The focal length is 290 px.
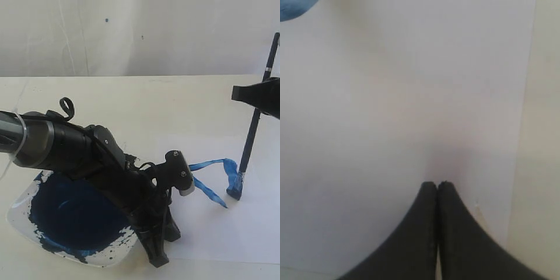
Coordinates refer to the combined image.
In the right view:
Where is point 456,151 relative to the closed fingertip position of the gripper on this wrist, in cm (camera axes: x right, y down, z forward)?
(1.1, -2.1, 2.3)

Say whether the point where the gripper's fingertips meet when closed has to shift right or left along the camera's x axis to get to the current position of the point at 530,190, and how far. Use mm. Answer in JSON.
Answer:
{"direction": "right", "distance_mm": 47}

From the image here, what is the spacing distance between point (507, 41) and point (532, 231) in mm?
100

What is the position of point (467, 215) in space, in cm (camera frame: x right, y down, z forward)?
(1.5, 2.3, 9.0)

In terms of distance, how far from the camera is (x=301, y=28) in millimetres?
154

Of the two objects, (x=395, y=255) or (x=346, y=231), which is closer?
(x=395, y=255)

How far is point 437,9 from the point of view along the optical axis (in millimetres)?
159

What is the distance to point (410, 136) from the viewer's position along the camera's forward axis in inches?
5.72

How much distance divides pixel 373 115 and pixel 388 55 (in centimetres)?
3.4

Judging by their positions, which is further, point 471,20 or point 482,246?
point 471,20

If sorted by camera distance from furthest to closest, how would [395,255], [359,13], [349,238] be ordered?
[359,13], [349,238], [395,255]

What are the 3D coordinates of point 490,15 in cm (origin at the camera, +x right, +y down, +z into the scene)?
(4.0, -7.1, 15.8)

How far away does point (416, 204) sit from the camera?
0.10m

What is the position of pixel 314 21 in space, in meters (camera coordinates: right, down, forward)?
(-0.056, -0.064, 0.155)

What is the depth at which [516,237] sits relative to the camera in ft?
0.45

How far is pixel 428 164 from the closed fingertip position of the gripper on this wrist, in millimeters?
27

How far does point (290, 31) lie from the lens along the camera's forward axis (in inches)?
6.04

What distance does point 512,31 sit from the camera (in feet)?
0.52

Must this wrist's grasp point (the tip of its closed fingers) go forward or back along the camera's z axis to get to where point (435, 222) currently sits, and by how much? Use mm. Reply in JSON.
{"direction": "back", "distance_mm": 32}

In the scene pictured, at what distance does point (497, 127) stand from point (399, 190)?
59 mm

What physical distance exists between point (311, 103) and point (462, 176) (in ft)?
0.27

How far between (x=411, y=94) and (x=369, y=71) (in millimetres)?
26

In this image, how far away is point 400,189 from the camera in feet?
0.46

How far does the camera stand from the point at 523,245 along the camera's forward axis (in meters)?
0.14

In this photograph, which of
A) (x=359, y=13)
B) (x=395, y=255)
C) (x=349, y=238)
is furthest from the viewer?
(x=359, y=13)

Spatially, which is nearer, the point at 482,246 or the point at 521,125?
the point at 482,246
